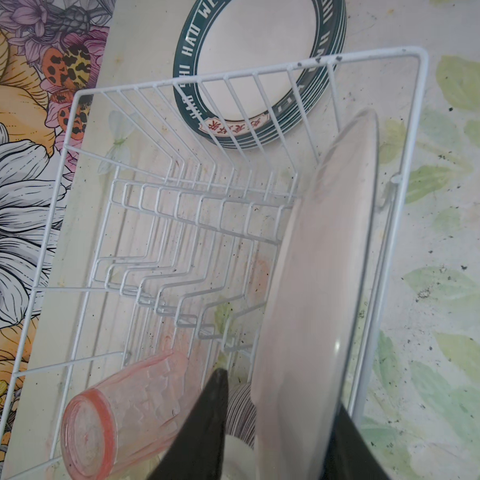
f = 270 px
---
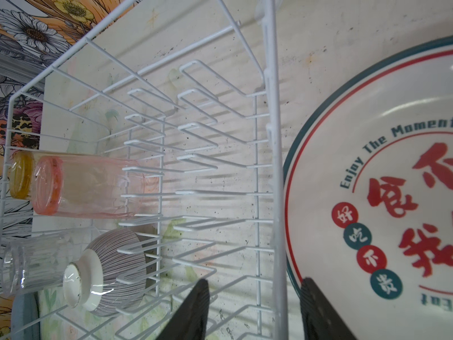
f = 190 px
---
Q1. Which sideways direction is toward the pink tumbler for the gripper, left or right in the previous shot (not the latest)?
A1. left

